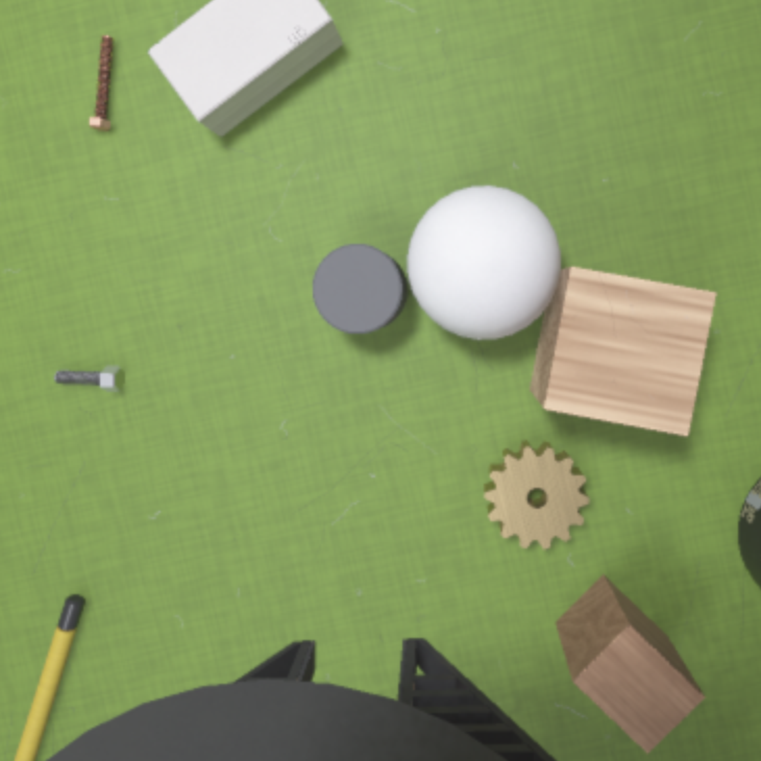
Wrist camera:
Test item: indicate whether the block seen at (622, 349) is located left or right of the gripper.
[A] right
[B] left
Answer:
A
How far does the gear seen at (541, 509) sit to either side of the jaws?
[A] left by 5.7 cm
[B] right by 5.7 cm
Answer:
B
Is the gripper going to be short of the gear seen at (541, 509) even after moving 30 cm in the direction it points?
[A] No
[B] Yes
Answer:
A
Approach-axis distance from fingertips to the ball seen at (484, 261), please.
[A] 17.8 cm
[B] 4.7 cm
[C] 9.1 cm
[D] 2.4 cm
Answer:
C
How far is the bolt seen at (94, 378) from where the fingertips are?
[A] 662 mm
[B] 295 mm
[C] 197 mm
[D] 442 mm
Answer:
C
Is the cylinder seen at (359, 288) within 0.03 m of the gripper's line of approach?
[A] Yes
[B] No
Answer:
B
